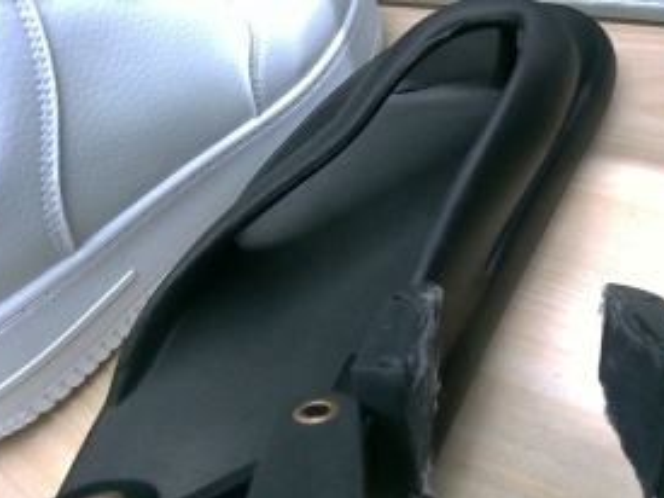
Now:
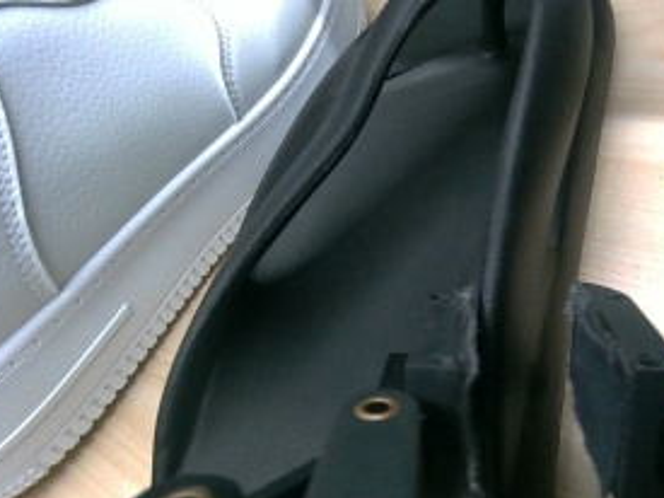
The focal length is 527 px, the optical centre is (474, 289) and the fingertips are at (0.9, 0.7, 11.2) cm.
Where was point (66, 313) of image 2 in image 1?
[79, 270]
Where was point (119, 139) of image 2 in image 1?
[150, 118]
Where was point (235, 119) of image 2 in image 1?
[255, 114]
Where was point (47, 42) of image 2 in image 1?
[99, 24]
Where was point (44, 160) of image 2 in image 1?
[83, 129]
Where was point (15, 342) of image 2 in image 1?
[30, 291]
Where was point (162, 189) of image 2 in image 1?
[182, 168]
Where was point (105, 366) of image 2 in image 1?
[104, 325]
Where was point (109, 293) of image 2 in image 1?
[120, 257]
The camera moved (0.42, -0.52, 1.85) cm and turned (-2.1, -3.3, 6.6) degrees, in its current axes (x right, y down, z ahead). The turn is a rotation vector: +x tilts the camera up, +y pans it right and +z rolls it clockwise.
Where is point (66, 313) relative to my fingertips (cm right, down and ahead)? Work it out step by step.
In image 1: (79, 270)
Lens distortion: small
Corrected for the turn = (79, 270) rotated by (2.1, 3.3, -6.6) degrees = (124, 294)
Parallax in x = 124 - 66 = 58 px
Pixels from centre = 124 - 474 = -350 px
Depth = (focal length * move right - pixels from centre * move ahead) / parallax = (527 * 0.42 - (-350) * 1.85) / 58 = (221.34 - (-647.5)) / 58 = 868.84 / 58 = 15.0 cm
Right of the camera ≈ -11.8 cm
Down from the camera ≈ 0.7 cm
Offset = (right, down, depth) - fingertips = (-11.8, 0.7, 15.0) - (0.9, 0.7, 11.2) = (-12.7, 0.0, 3.8) cm
Would the fingertips close on that exact spot? no
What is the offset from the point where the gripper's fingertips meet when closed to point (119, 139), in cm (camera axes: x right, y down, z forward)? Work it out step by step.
In image 1: (150, 118)
Lens distortion: small
Corrected for the turn = (150, 118) rotated by (2.1, 3.3, -6.6) degrees = (169, 139)
Parallax in x = 169 - 119 = 50 px
Pixels from centre = 169 - 474 = -305 px
Depth = (focal length * move right - pixels from centre * move ahead) / parallax = (527 * 0.42 - (-305) * 1.85) / 50 = (221.34 - (-564.25)) / 50 = 785.59 / 50 = 15.7 cm
Right of the camera = (x - centre x) * depth / focal length = (119 - 474) * 15.7 / 527 = -10.6 cm
Down from the camera = (y - centre y) * depth / focal length = (139 - 289) * 15.7 / 527 = -4.5 cm
Offset = (right, down, depth) - fingertips = (-10.6, -4.5, 15.7) - (0.9, 0.7, 11.2) = (-11.5, -5.2, 4.5) cm
Would the fingertips close on that exact spot? no
